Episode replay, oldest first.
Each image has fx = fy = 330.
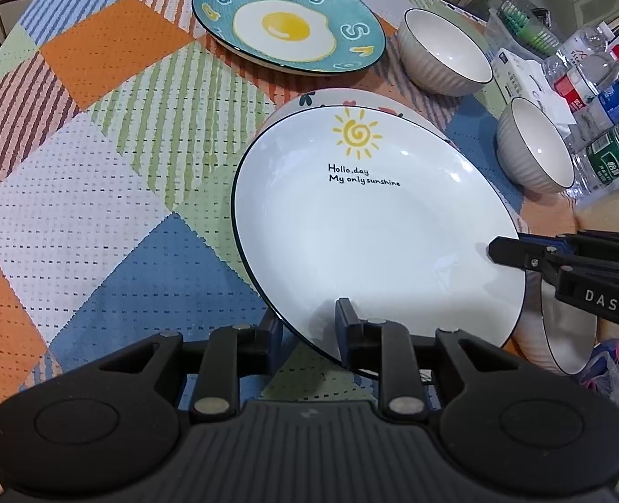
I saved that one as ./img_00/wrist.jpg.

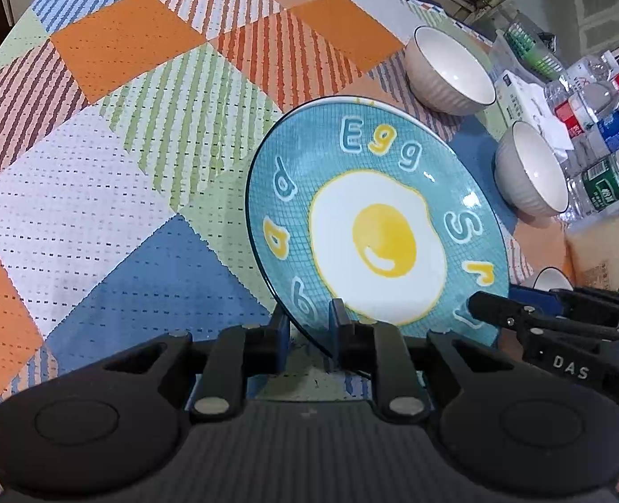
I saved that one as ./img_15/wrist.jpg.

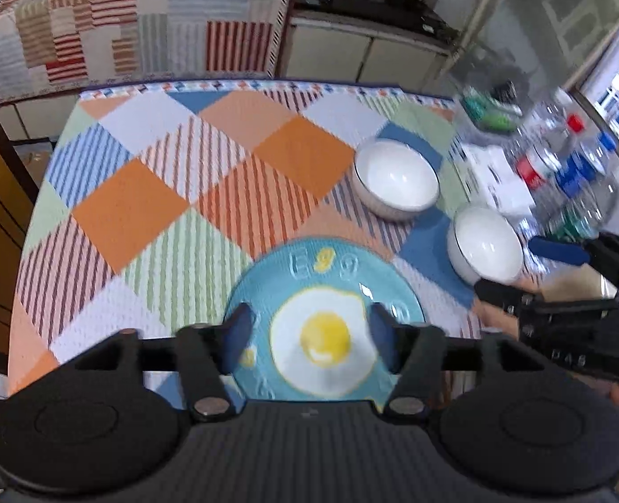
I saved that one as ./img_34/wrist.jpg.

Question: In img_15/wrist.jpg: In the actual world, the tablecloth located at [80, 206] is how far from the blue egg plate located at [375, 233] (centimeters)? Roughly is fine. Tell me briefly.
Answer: My estimate is 20 centimetres.

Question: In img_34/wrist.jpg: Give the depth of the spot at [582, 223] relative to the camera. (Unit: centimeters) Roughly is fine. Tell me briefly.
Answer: The camera is 34 centimetres from the spot at [582, 223].

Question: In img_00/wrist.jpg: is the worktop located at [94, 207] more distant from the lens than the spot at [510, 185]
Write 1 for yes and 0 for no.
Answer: 0

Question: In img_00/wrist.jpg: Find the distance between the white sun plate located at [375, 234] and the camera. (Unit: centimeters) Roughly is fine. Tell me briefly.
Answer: About 21 centimetres from the camera.

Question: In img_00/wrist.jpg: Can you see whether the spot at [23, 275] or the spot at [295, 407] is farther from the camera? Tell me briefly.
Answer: The spot at [23, 275], I'd say.

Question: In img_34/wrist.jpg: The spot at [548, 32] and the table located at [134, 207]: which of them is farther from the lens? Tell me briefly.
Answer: It's the spot at [548, 32].

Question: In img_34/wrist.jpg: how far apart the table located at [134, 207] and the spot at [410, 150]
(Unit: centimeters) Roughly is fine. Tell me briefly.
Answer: Looks like 37 centimetres.

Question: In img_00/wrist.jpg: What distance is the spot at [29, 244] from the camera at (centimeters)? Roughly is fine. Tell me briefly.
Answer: 16 centimetres or so.

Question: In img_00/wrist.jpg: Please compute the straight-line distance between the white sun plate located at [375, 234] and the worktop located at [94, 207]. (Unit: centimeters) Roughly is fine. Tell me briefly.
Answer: Around 19 centimetres, point to point.

